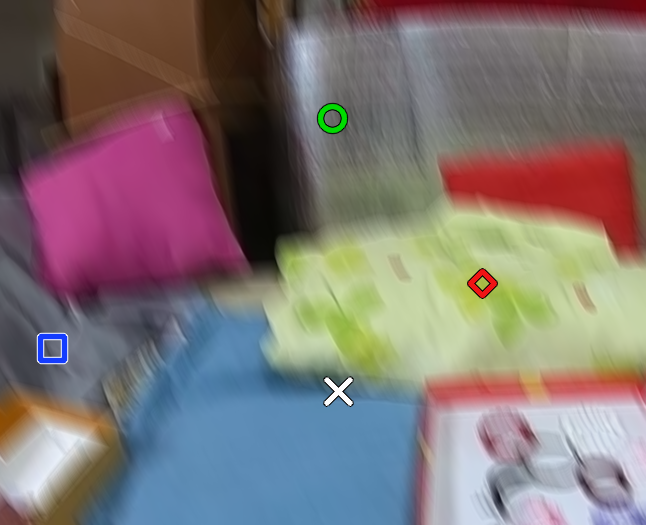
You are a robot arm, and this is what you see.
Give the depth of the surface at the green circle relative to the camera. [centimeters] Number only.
126.3

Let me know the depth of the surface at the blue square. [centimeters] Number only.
81.6

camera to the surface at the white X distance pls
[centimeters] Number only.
71.8

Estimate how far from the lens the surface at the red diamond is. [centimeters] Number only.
68.4

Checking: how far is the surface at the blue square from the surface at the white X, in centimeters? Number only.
47.7

